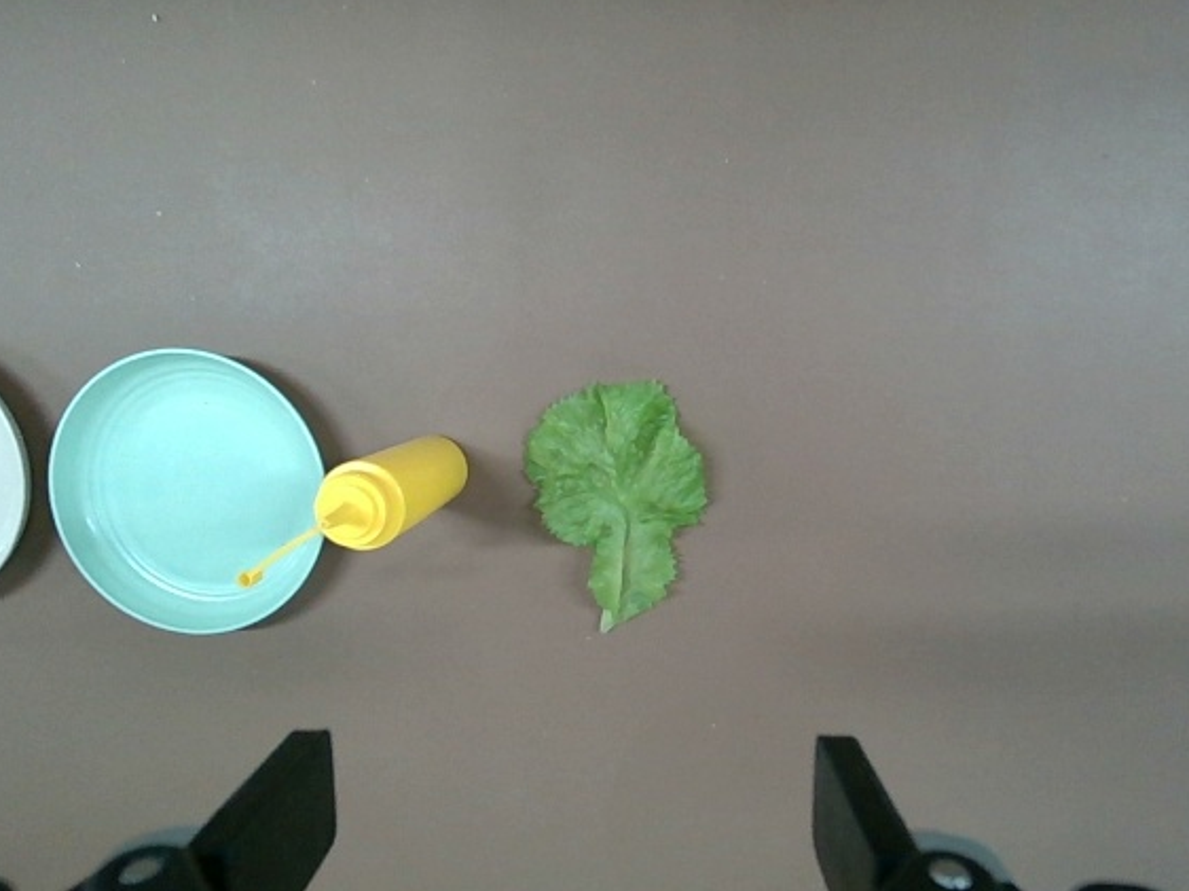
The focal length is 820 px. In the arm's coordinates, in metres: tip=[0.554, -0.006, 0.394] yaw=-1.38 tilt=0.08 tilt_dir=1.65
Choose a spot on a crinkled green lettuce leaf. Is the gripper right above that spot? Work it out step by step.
Crinkled green lettuce leaf: pixel (620, 487)
Spot straight below the gripper: (659, 485)
Gap right in the image ≈ -0.025 m
Gap up in the image ≈ -0.002 m
Image right, in the arm's axes = (cos(yaw), sin(yaw)) = (cos(-1.38), sin(-1.38)) = (0.190, -0.982)
Image up, in the arm's axes = (-sin(yaw), cos(yaw)) = (0.982, 0.190)
Move = gap right * image right + gap up * image up = -0.025 * (0.190, -0.982) + (-0.002) * (0.982, 0.190) = (-0.007, 0.024) m
New position = tip + move = (0.554, -0.006) + (-0.007, 0.024) = (0.547, 0.018) m
Distance to move = sqrt((-0.007)^2 + 0.024^2) = 0.025 m
Lined up (within 0.02 m)? 0.025 >= 0.02, so no
